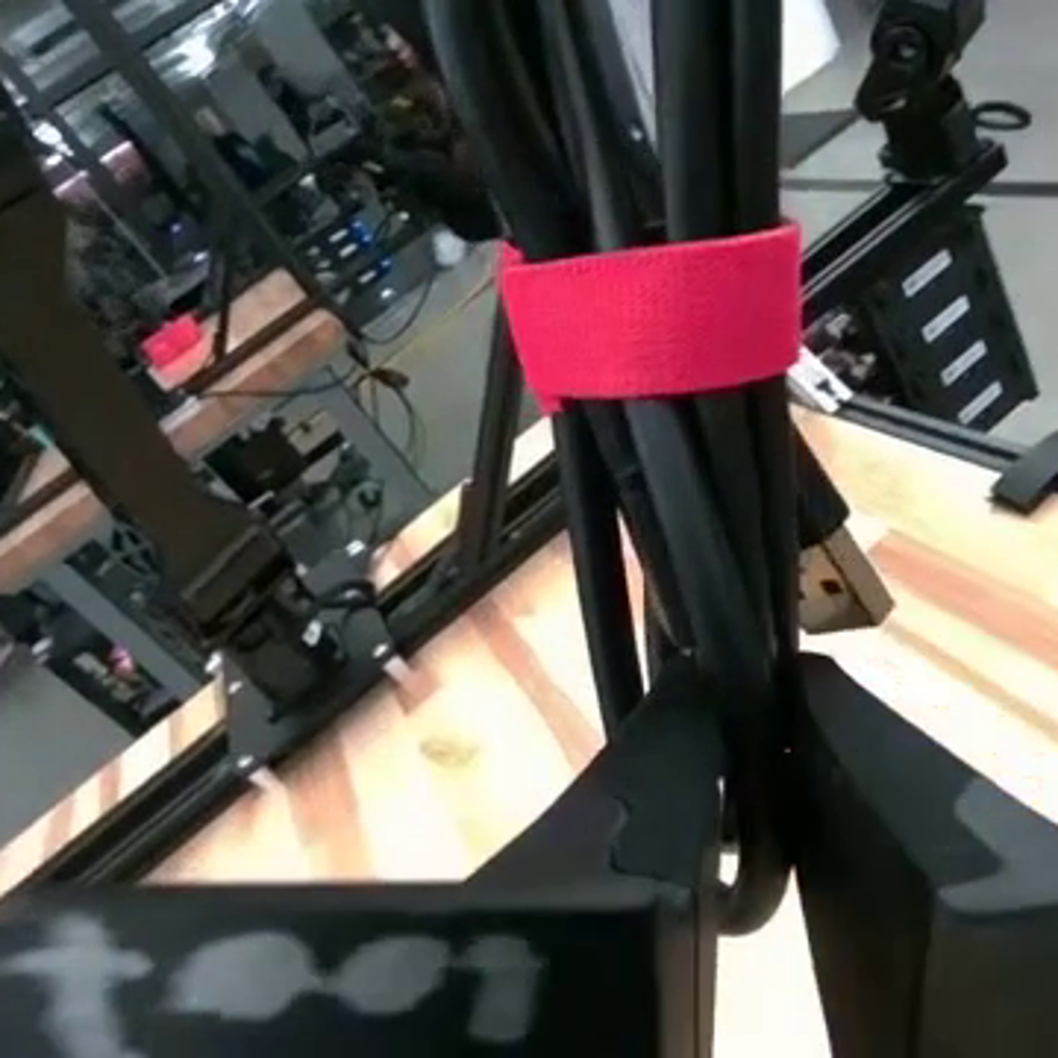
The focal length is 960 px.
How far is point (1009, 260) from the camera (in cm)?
248.6
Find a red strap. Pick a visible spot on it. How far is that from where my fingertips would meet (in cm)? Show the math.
Where the fingertips would meet: pixel (762, 705), depth ~ 11.0 cm
Red strap: pixel (650, 307), depth ~ 8.3 cm
Forward = object depth - fingertip depth = 8.3 - 11.0 = -2.7 cm
Right of the fingertips ~ -1.2 cm
Down from the fingertips ~ -3.9 cm
Total distance = sqrt(forward**2 + right**2 + down**2) = sqrt((-2.7)**2 + (-1.2)**2 + (-3.9)**2) = 4.9 cm
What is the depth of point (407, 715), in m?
0.591
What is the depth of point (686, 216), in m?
0.082
